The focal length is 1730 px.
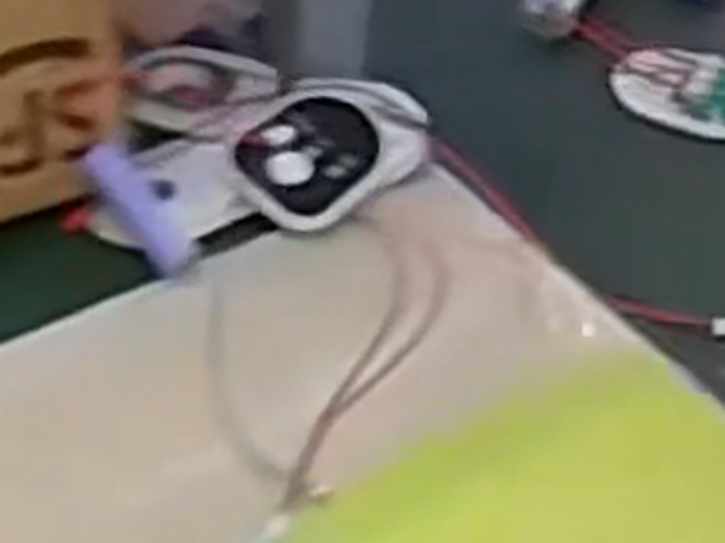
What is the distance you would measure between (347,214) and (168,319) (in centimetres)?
9.0

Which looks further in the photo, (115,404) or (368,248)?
(368,248)

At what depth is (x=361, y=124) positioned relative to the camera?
2.022 ft

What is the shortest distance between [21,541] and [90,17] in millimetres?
174

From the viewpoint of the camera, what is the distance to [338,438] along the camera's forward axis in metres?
0.529

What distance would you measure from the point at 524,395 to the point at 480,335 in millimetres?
27

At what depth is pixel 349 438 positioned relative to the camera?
530 mm

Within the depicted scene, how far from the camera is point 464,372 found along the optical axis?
555 millimetres

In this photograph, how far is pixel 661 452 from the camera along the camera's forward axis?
0.532 meters

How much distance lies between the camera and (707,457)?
52.9cm

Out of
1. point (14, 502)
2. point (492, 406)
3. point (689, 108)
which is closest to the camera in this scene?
point (14, 502)

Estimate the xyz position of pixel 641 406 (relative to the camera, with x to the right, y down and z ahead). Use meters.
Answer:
(0.089, 0.043, 0.550)

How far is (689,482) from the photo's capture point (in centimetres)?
51.9

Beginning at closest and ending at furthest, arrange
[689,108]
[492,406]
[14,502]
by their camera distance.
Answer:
[14,502], [492,406], [689,108]

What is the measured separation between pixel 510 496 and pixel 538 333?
7.5 centimetres

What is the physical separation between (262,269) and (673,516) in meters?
0.150

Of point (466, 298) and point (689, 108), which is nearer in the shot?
point (466, 298)

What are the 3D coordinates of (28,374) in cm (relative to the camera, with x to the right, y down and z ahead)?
(-9.9, 3.1, 52.1)

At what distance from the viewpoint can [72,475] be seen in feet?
1.661

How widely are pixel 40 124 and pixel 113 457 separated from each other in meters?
0.127

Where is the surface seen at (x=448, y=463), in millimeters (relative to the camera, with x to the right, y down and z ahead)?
(26, 59, 527)

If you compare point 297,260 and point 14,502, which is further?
point 297,260

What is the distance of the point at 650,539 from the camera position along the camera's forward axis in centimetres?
50.1
